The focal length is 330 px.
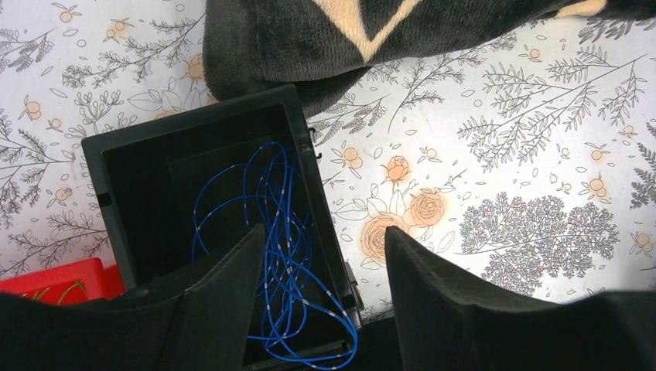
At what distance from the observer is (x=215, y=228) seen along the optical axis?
10.01 inches

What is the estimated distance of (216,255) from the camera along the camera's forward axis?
10.5 centimetres

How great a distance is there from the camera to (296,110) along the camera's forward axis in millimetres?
179

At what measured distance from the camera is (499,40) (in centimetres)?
26.5

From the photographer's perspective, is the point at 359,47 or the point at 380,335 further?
the point at 380,335

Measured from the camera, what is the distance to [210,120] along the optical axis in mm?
180

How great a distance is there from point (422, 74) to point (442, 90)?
0.020m

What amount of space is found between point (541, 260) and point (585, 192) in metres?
0.066

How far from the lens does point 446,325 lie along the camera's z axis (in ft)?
0.233

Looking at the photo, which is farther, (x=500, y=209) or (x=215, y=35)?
(x=500, y=209)

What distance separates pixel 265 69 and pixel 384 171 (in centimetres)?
11.7

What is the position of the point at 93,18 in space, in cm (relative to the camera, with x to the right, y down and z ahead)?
(-18.1, -13.1, 25.2)

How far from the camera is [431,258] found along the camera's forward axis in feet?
0.339

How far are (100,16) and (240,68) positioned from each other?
143 millimetres

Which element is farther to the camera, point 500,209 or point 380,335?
point 500,209

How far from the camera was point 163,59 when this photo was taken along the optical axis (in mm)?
254

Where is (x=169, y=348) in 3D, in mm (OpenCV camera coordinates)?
(-30, 30, 62)
